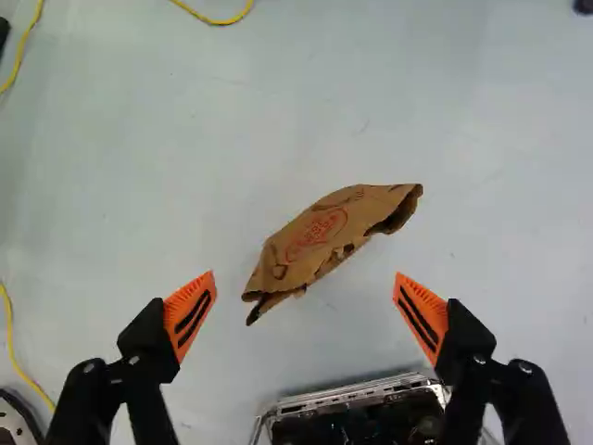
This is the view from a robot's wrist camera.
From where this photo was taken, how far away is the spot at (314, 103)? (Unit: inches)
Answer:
26.4 inches.
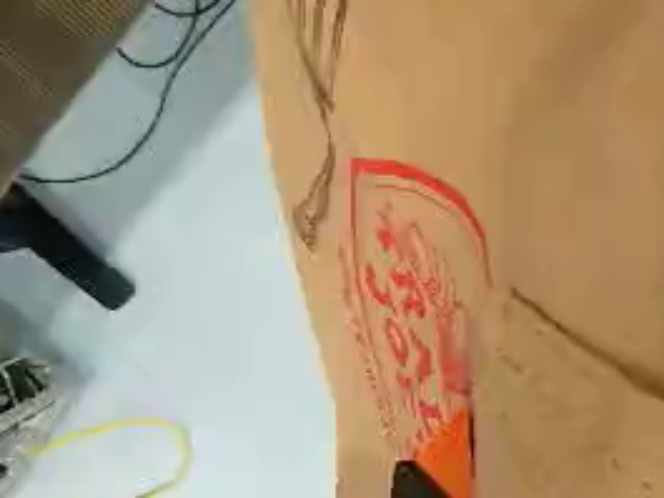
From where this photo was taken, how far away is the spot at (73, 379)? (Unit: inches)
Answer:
55.3 inches.
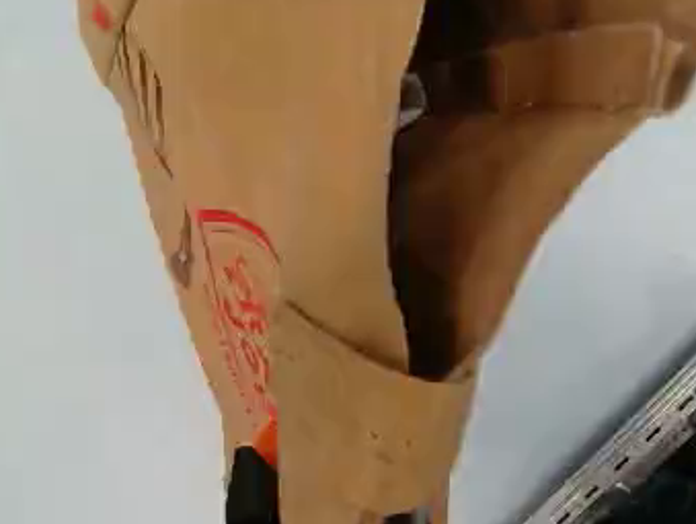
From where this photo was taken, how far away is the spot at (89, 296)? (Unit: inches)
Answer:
26.3 inches.
